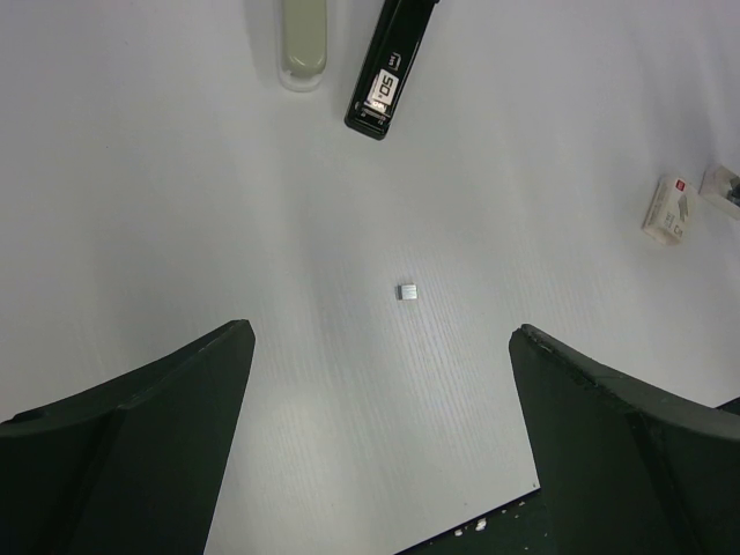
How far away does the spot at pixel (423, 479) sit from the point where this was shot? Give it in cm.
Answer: 32.0
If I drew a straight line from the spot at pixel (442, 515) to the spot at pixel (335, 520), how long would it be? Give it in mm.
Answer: 78
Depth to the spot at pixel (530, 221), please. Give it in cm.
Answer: 36.3
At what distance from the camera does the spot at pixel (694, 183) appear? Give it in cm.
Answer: 41.8
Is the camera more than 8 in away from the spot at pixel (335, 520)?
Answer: Yes
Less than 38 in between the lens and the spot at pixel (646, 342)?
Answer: Yes
